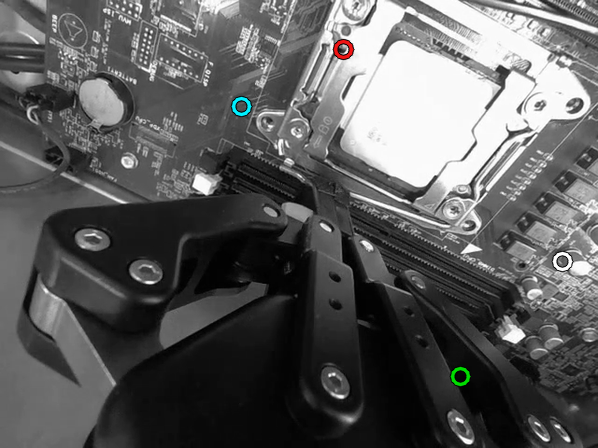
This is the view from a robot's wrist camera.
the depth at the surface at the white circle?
0.153 metres.
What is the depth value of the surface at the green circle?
0.097 metres.
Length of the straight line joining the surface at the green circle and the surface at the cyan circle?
0.120 metres.
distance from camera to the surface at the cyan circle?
0.148 metres.
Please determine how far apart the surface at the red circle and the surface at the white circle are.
0.125 metres.
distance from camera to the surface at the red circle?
0.126 metres.
